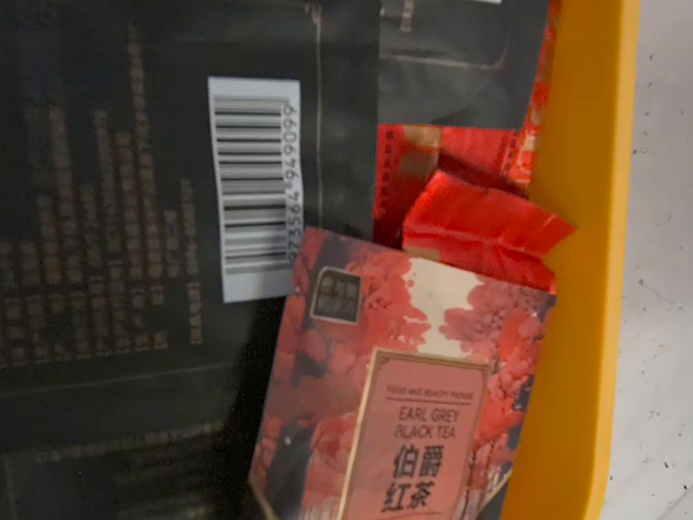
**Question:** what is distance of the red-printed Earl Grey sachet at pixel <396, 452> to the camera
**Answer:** Roughly 124 mm.

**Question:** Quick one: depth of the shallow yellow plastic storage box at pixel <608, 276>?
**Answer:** Roughly 153 mm.

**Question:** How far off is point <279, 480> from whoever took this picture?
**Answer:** Roughly 111 mm.

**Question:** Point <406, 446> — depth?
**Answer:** Roughly 125 mm.

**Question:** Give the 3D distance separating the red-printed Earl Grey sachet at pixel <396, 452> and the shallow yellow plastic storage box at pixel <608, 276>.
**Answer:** Roughly 71 mm.

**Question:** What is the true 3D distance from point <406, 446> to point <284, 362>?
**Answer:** Roughly 35 mm.

